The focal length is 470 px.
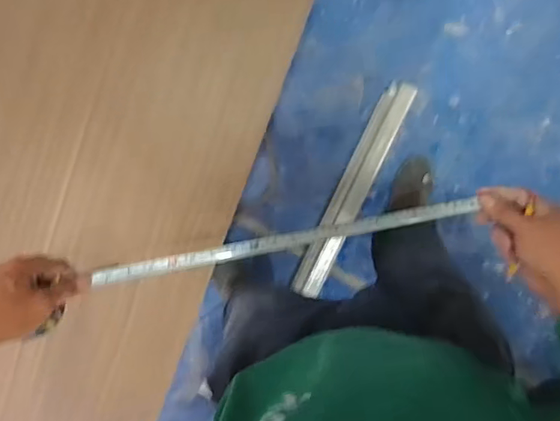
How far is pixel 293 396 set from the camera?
0.410 m

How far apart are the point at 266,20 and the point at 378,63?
67.9 centimetres

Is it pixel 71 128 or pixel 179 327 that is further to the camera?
pixel 179 327

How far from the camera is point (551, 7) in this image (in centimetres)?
130.2

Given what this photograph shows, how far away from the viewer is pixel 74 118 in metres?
0.841

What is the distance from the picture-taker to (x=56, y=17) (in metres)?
0.825

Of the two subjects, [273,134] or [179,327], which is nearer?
[179,327]

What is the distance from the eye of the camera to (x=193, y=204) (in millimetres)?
866

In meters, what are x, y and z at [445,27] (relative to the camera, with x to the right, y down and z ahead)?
(0.468, -0.518, 1.328)

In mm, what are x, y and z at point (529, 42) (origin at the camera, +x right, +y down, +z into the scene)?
(701, -474, 1328)

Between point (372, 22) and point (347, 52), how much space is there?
0.350 feet

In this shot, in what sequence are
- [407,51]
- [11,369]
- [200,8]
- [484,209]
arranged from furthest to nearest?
1. [407,51]
2. [11,369]
3. [200,8]
4. [484,209]

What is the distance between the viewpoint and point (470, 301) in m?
0.662

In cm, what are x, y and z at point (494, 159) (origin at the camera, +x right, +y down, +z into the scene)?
(62.4, -14.9, 138.3)

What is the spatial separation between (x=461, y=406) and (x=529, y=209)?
0.301 meters

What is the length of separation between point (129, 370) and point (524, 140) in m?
1.217

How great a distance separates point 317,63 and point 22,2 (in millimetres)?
800

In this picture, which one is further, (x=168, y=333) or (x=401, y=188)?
(x=401, y=188)

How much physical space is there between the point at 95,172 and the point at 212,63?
0.952 ft

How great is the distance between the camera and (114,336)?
3.043 feet

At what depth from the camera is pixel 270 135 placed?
4.685 feet

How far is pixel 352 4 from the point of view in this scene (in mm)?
1346

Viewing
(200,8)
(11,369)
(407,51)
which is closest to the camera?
(200,8)
